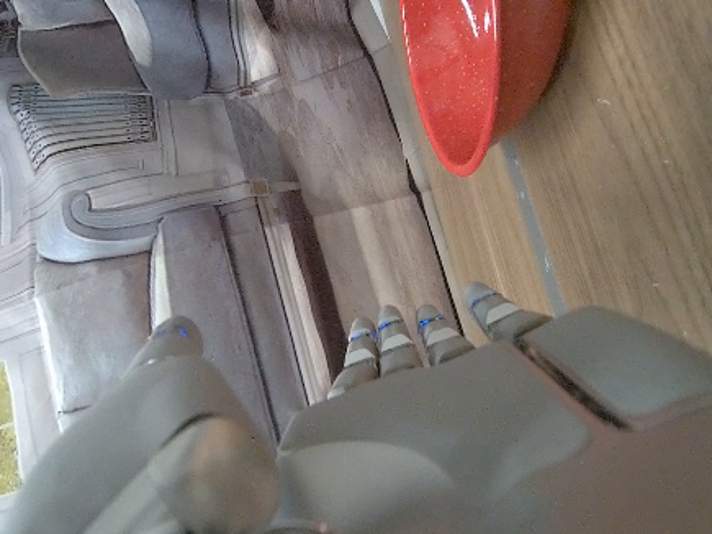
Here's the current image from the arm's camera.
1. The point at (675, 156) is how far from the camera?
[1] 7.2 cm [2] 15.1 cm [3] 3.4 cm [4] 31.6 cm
2
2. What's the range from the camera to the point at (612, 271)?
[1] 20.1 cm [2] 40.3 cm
1
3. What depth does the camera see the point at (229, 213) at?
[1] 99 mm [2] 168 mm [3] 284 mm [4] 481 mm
4
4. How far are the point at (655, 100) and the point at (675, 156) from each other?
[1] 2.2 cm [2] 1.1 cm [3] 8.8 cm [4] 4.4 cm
1
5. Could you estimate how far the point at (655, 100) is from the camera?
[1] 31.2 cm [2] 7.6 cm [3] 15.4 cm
3
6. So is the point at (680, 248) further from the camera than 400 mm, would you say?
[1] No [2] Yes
1
